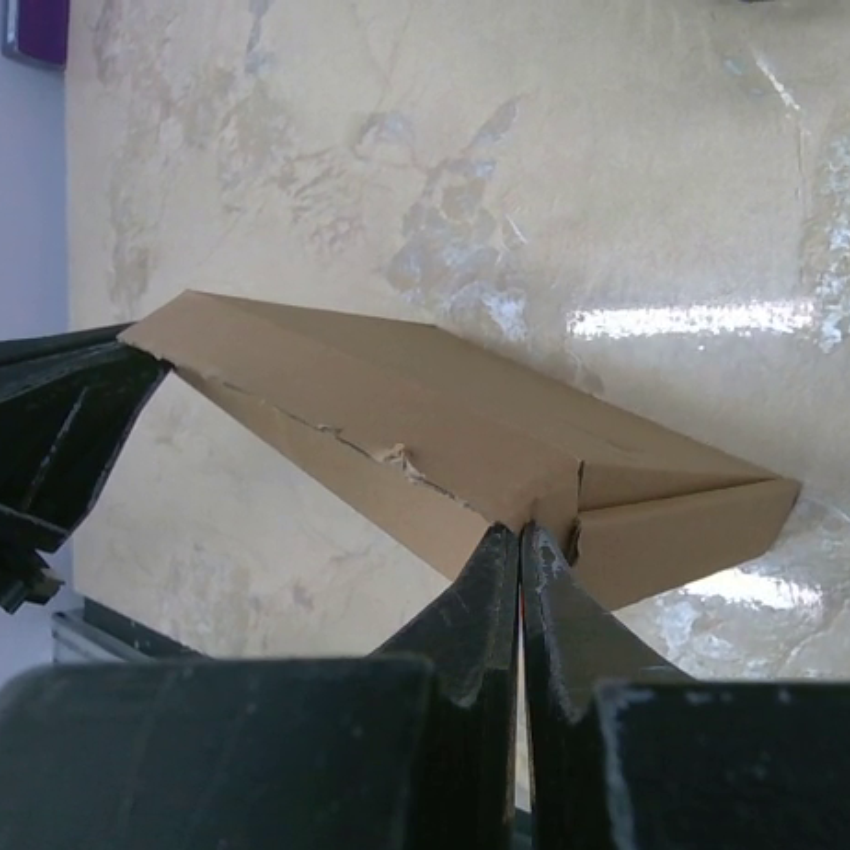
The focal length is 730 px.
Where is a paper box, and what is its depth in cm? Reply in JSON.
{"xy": [446, 440], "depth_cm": 17.0}
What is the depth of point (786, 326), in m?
0.258
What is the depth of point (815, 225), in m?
0.250
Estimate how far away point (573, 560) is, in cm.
16.9
